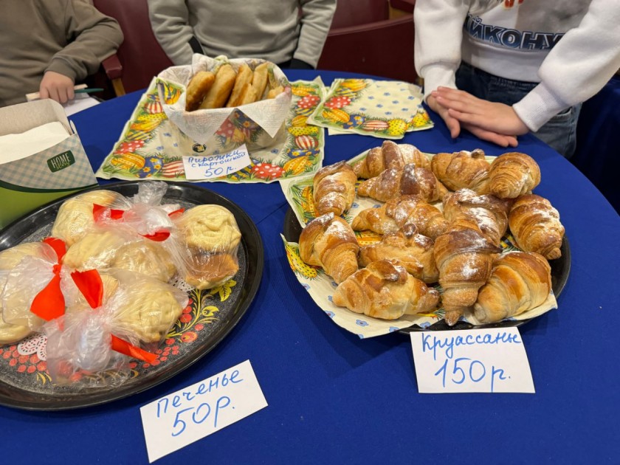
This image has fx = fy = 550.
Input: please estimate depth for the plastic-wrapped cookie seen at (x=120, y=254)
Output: 65.1 centimeters.
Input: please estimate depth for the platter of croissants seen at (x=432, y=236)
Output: 67.8 centimeters.
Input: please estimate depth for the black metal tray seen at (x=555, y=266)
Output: 65.2 centimeters.
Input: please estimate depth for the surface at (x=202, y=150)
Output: 90.5 centimeters.
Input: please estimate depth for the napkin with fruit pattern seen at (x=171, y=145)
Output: 97.2 centimeters.
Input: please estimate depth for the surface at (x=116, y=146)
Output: 97.1 centimeters.
